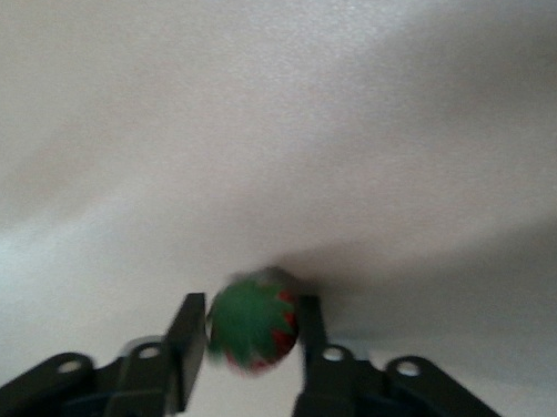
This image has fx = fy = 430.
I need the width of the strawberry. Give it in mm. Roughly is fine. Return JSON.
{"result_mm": 29}

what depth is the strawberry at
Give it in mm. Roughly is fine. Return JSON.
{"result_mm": 132}

